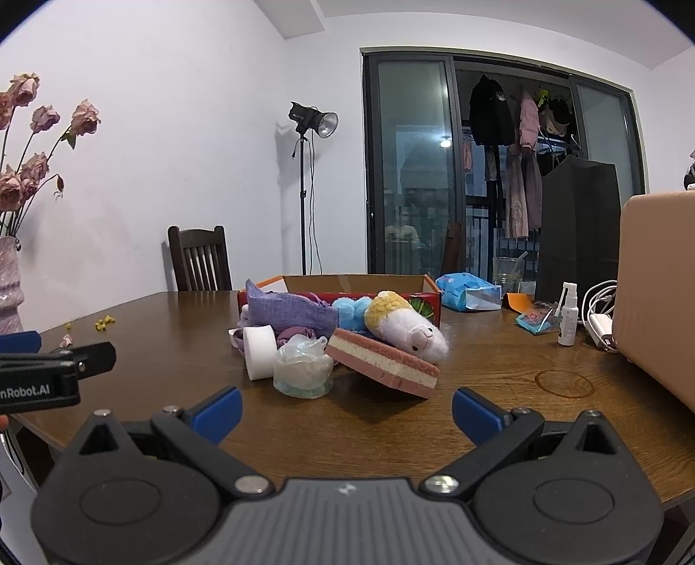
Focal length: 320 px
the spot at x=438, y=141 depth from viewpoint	6 ft
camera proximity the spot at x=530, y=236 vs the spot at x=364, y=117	the spot at x=364, y=117
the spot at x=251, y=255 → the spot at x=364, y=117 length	4 ft
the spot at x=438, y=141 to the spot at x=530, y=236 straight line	6 ft
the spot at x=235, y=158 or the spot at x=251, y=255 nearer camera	the spot at x=235, y=158
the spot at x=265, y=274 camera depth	6 ft
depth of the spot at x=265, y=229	6 ft
